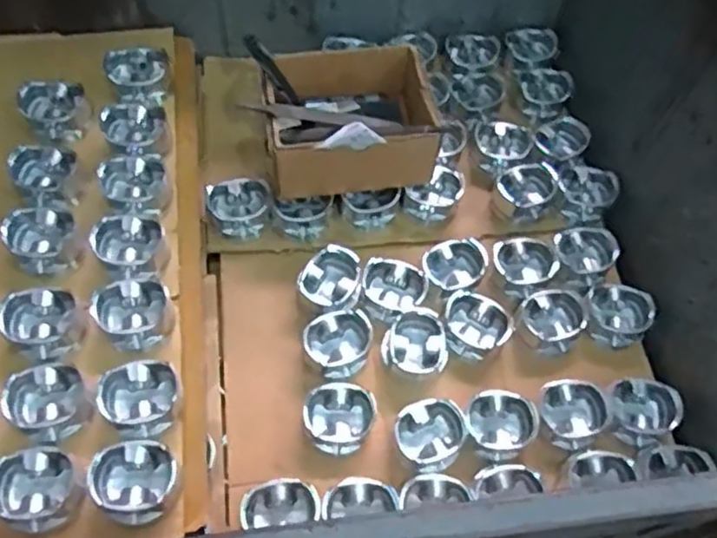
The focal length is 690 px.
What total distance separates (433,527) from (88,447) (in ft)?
1.41

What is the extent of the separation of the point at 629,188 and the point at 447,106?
26.5 centimetres

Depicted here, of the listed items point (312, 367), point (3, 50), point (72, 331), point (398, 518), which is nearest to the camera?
point (398, 518)

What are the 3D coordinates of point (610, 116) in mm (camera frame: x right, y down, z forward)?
(336, -203, 918)

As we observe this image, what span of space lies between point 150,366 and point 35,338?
0.390 feet

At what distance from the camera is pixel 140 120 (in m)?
0.83

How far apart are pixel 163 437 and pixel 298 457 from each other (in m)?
0.15

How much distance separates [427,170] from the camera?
2.746 ft

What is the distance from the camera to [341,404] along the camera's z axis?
0.75m

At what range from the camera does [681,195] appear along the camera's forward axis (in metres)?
0.76

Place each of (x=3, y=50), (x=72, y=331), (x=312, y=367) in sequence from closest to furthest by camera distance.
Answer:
(x=72, y=331), (x=312, y=367), (x=3, y=50)

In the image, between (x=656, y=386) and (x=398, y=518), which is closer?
(x=398, y=518)

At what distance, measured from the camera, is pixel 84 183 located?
78.7 cm

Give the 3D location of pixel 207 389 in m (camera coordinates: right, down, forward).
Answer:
(-0.170, 0.135, 0.776)

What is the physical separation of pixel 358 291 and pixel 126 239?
10.51 inches

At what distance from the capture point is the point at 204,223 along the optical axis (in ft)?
2.81

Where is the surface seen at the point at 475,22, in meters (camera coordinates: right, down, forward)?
(0.166, -0.352, 0.982)

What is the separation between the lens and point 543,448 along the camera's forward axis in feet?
2.45

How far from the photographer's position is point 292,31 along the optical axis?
1.00 meters

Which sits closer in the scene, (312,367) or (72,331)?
(72,331)

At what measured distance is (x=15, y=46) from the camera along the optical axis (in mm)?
916

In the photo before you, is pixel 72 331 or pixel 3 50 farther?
pixel 3 50

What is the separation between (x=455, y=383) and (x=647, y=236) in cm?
29.9
